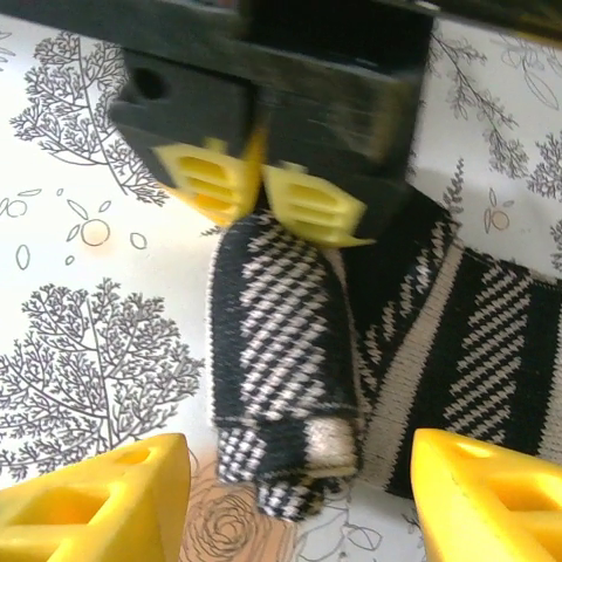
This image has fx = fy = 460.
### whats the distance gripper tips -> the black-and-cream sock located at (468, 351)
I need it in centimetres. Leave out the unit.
7.4

